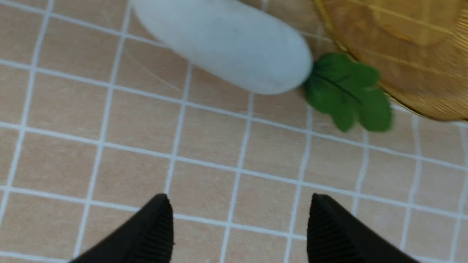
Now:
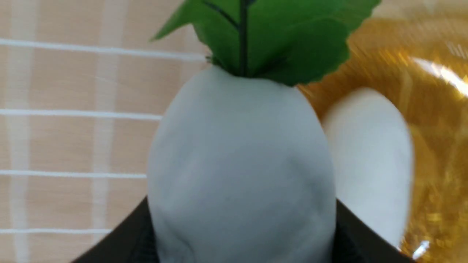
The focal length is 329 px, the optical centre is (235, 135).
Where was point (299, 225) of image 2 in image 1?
moved
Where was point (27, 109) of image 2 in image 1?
out of view
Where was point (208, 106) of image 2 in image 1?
out of view
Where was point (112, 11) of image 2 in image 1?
out of view
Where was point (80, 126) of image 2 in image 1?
out of view
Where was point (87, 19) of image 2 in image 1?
out of view
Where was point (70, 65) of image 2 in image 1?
out of view
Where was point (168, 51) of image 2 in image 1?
out of view
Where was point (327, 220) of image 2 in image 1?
moved
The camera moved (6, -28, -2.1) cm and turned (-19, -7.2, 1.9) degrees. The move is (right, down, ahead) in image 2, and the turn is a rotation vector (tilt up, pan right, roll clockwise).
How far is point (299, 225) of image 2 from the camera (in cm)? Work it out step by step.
Match in image 1: it moved, so can't triangulate
Depth ≈ 8.7 cm
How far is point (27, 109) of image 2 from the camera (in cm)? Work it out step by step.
Match in image 1: out of view, so can't triangulate
Depth ≈ 19.6 cm
